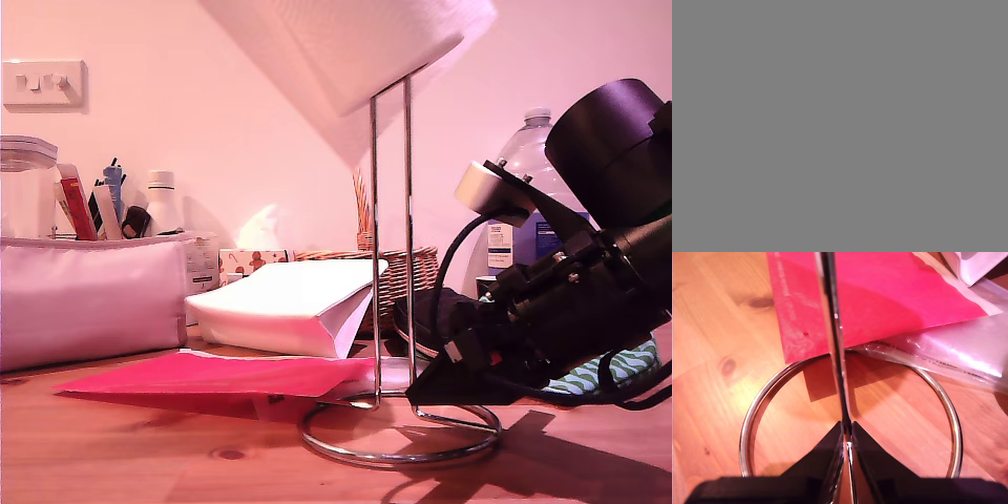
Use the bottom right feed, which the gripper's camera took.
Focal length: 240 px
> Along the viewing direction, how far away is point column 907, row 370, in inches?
Approximately 6.9 inches.
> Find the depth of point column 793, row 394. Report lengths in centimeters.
Approximately 17.3 centimeters.
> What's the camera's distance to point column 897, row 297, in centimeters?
Approximately 21.0 centimeters.
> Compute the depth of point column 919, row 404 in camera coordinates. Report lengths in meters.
Approximately 0.159 meters.
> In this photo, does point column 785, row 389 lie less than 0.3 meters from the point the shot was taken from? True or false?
True.
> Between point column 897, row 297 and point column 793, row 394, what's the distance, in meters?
Approximately 0.124 meters.
